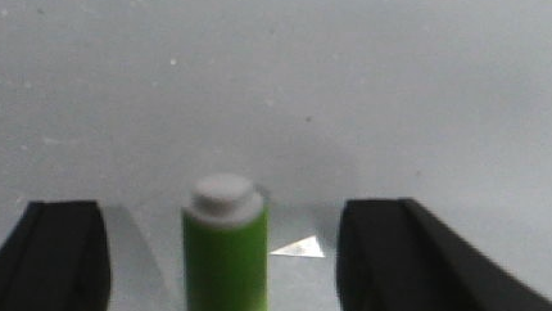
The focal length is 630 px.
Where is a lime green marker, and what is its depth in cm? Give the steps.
Position in the image: (225, 215)
Edges: (186, 289), (265, 288)
Size in pixels = √((265 − 186)² + (289 − 288)²) = 79 px
True size ≈ 1.5 cm
Depth = focal length × true size / size in pixels = 630 × 1.5 / 79 = 12.0 cm
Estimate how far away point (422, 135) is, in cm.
12.0
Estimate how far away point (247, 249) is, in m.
0.113
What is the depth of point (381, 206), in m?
0.108
